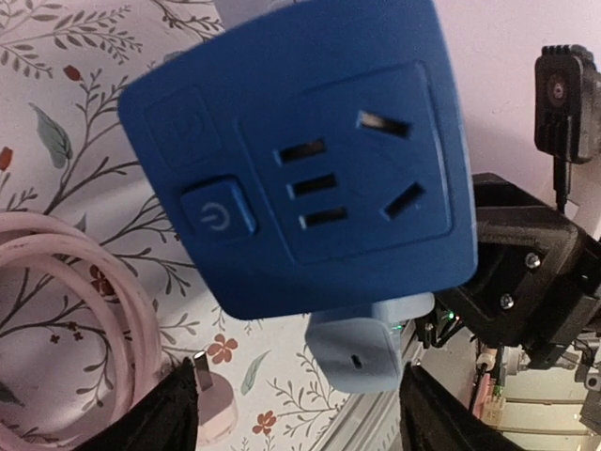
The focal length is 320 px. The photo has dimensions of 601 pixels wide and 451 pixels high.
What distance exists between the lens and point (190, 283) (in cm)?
15.1

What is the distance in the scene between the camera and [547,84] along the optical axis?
4.42 inches

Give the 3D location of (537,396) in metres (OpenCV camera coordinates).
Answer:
(3.719, 2.706, 3.480)

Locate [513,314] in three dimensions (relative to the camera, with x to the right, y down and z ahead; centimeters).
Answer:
(9.2, 4.0, 11.2)

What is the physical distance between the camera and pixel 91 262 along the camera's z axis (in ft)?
0.377

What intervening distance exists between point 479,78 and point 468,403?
0.690 meters

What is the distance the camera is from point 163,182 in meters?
0.059

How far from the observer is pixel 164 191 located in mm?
60

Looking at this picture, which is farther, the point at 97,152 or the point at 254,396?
the point at 254,396

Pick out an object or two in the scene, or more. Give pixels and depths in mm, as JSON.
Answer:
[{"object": "blue plug", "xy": [310, 160], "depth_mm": 54}]

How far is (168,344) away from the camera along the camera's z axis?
137 mm

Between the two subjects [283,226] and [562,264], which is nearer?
[283,226]

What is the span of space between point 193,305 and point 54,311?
0.069 metres

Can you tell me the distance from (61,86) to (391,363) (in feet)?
0.556

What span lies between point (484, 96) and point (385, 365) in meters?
0.530

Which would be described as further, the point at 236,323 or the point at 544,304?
the point at 236,323

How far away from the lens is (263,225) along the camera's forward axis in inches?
2.43

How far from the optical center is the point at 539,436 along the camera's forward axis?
3.001 metres
